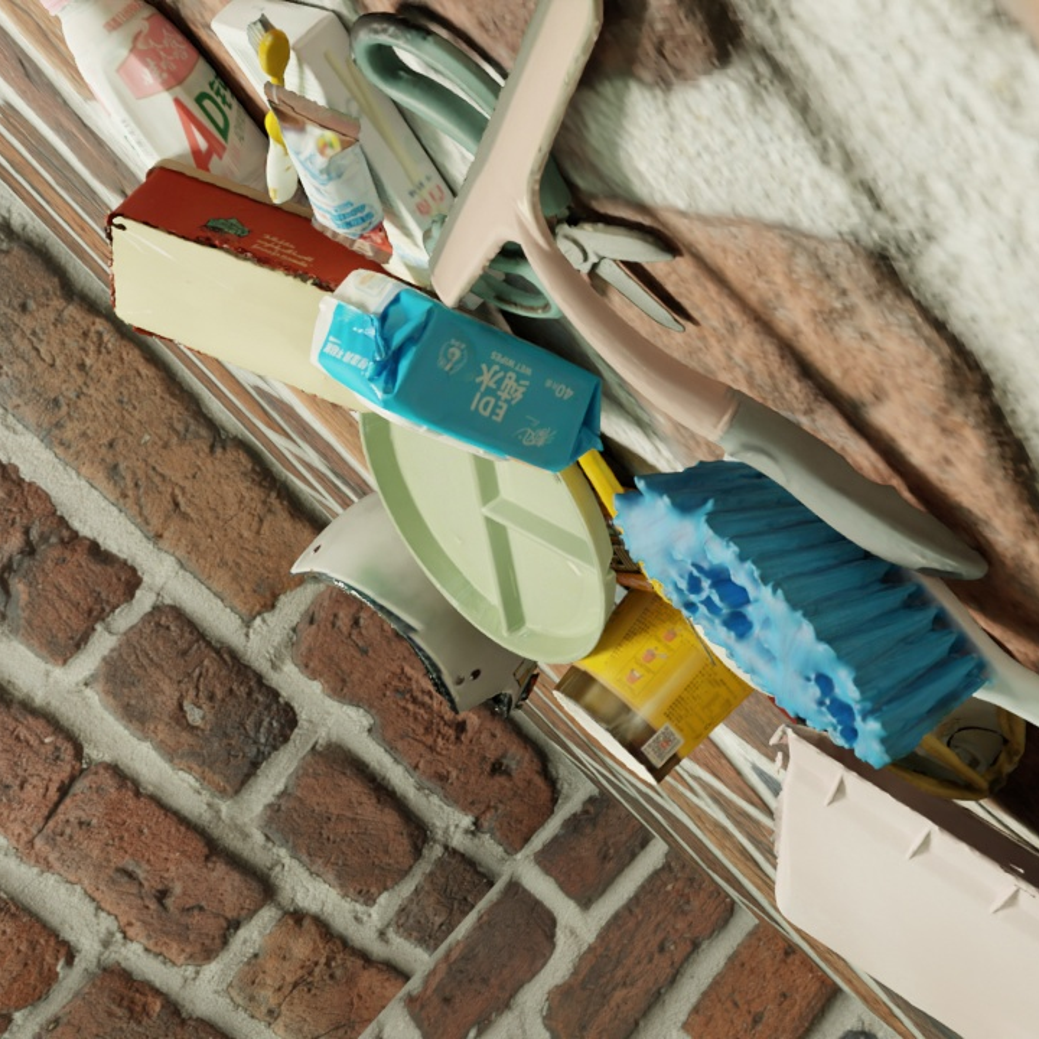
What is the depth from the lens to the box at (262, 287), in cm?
73.8
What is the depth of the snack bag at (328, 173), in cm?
58.3
